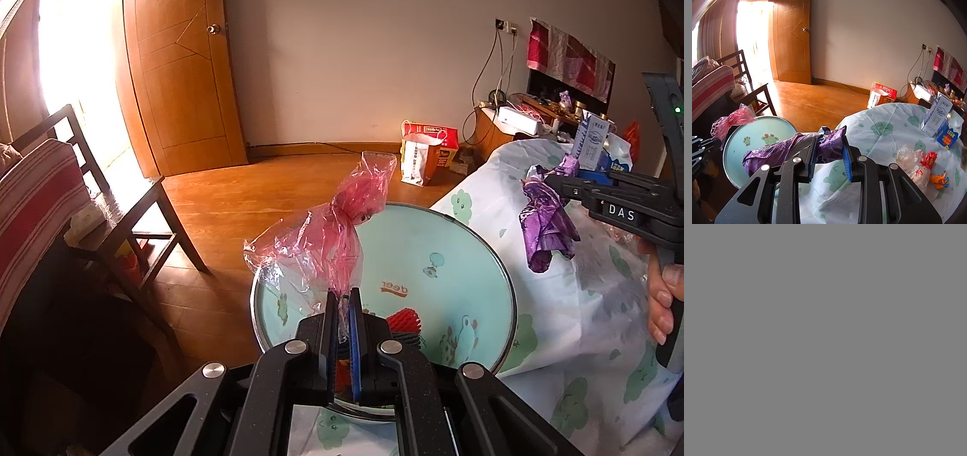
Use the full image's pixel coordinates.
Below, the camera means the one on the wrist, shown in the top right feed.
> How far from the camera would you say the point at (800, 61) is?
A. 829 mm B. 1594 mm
B
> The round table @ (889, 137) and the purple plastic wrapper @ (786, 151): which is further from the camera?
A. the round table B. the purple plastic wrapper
A
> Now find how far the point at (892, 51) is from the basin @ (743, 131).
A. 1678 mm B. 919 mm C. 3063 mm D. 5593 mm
A
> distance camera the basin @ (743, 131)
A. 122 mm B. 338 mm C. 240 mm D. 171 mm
C
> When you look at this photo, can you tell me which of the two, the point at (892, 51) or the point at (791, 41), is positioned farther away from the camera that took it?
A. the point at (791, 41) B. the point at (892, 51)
A
